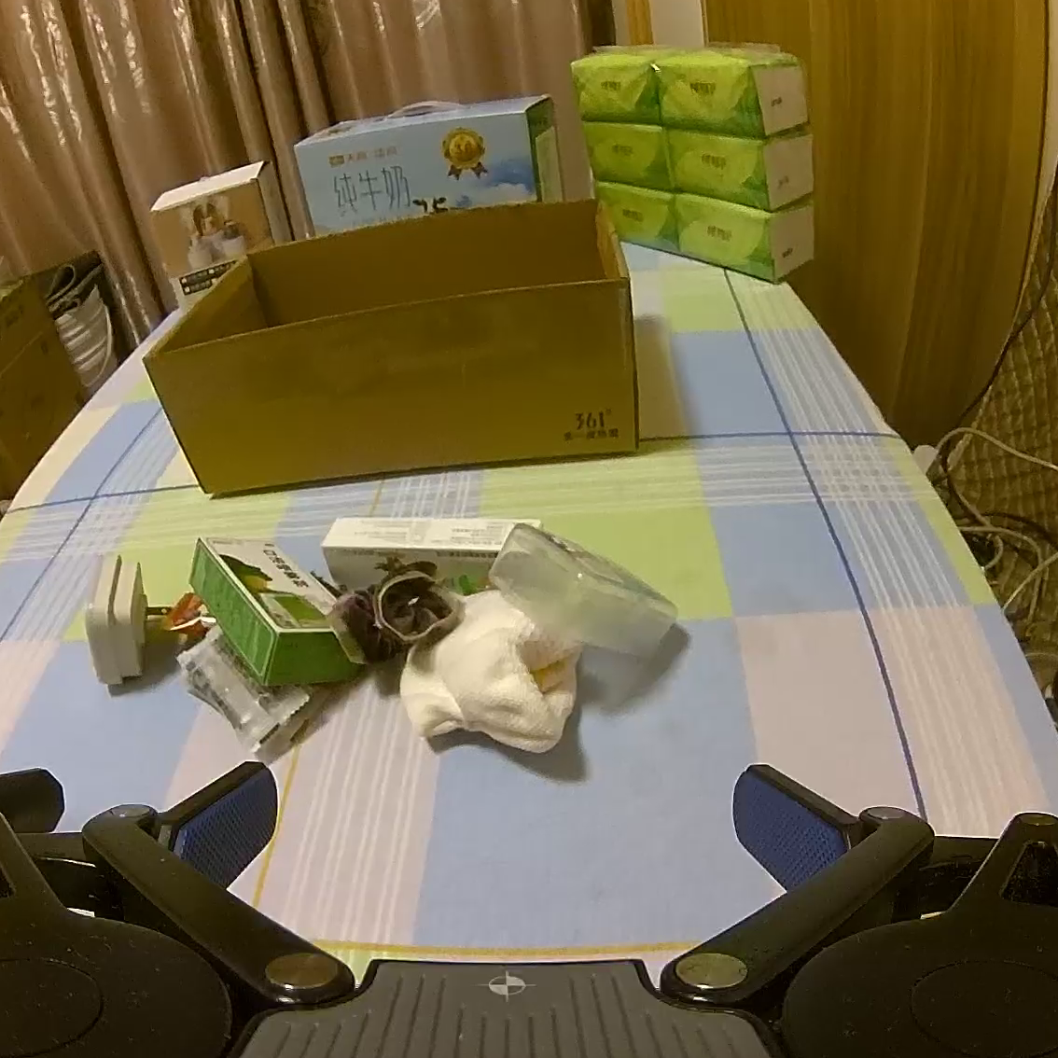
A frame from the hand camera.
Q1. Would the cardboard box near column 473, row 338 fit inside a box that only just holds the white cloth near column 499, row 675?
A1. no

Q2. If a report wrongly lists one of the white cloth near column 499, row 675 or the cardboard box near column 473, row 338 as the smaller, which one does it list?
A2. the cardboard box

